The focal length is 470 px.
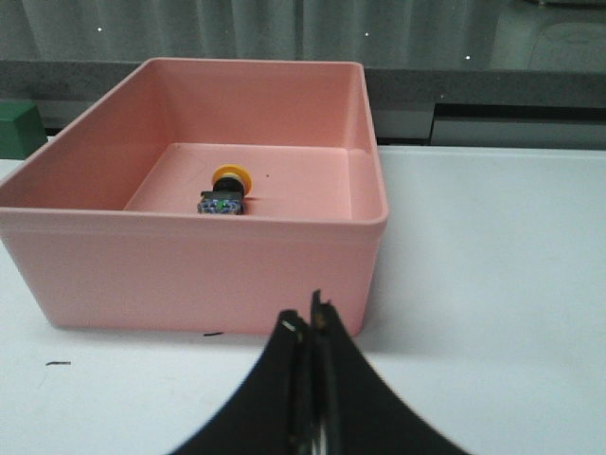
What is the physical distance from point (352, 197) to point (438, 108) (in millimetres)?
197

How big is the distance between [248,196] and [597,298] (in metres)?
0.312

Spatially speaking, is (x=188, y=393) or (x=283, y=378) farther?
(x=188, y=393)

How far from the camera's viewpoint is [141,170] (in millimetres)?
492

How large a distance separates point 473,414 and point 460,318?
0.078m

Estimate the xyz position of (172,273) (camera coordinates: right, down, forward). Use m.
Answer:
(-0.078, 0.035, 0.288)

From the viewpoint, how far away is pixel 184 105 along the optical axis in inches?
21.62

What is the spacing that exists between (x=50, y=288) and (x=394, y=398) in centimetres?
28.8

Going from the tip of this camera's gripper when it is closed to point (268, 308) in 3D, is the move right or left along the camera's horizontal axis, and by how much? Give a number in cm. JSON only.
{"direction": "left", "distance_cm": 2.3}

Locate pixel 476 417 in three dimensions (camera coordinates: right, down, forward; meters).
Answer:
(0.102, 0.116, 0.272)

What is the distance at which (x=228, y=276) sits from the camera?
0.287 m

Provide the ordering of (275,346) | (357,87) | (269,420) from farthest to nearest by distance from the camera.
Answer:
(357,87), (275,346), (269,420)

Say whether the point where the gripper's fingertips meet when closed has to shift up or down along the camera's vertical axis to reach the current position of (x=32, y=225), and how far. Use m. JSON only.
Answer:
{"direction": "up", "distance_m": 0.027}

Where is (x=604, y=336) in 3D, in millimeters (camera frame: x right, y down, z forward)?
(210, 82, 325)

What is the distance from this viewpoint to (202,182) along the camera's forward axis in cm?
49.6

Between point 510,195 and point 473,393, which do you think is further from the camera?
point 510,195

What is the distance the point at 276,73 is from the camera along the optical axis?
1.711ft

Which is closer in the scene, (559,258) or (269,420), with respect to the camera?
(269,420)

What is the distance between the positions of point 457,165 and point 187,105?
0.323 m

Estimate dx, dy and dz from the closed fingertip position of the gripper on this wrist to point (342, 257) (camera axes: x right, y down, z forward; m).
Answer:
(0.022, -0.008, 0.156)

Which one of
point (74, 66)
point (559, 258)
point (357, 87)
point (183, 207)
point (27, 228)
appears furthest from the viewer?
point (74, 66)

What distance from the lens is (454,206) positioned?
466 mm

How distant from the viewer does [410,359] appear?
1.004 feet

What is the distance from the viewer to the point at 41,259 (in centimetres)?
28.7

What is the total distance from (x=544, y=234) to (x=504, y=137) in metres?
0.197

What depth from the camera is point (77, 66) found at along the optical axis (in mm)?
549

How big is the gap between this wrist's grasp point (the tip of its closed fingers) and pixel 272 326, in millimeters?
202
